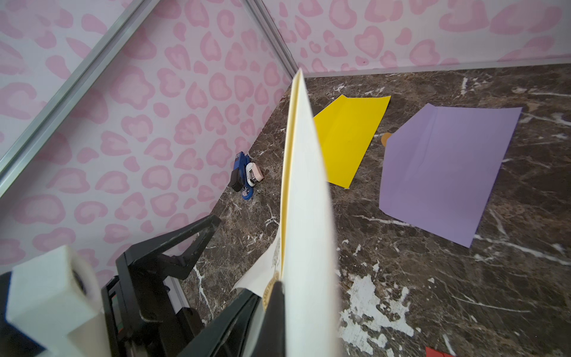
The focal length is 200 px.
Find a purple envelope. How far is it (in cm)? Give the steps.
Position in the image: (445, 151)
Edge pixels: (416, 226), (461, 107)
Span in the image = √((461 − 416)² + (226 − 107)²) = 127 px
Real span ≈ 21.8 cm
Distance = focal length × real span ÷ span in the image = 200 × 21.8 ÷ 127 = 34.3 cm
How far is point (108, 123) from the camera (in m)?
0.458
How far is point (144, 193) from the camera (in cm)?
54.7
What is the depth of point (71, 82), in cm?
37.8
